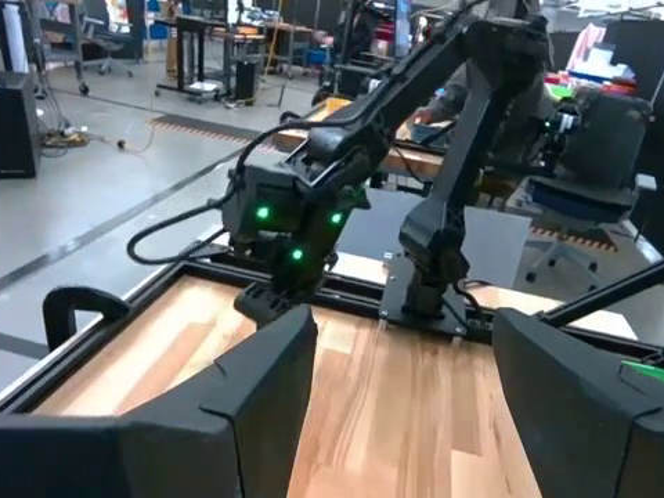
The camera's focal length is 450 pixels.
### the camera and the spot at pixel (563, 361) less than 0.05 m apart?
No

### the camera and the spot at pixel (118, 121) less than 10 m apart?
Yes

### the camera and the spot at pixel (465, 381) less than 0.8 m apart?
Yes

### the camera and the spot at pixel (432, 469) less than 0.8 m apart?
Yes

